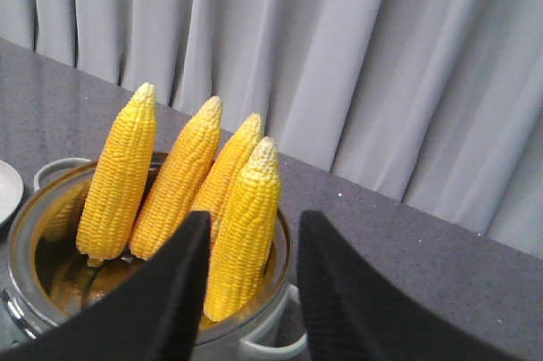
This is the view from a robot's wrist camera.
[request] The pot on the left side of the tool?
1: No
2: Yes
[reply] 2
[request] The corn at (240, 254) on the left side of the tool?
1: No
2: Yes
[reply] 2
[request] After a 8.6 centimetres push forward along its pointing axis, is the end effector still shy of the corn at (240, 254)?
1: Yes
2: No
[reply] 1
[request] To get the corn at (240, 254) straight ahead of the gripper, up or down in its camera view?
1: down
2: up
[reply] 1
